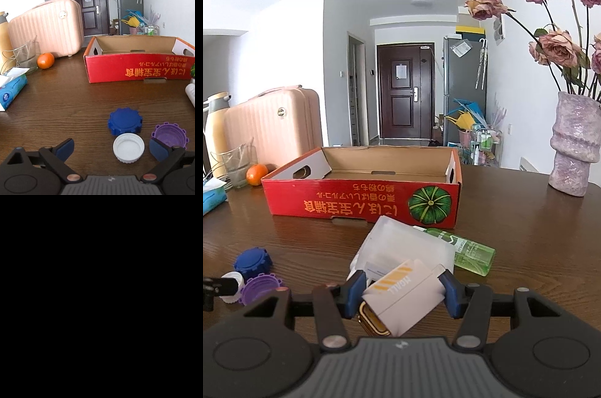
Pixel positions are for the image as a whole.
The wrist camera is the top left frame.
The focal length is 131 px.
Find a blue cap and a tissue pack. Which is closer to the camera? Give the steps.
Blue cap: pixel (125, 121), depth ≈ 19.4 cm
Tissue pack: pixel (3, 94), depth ≈ 24.1 cm
Comparison: 19.4 < 24.1
Answer: blue cap
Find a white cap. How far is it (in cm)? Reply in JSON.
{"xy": [129, 150], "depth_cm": 16.1}
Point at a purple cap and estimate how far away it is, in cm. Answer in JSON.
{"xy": [170, 136], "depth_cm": 16.7}
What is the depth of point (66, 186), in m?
0.05
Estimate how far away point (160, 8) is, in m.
1.45
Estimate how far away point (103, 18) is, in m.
3.75
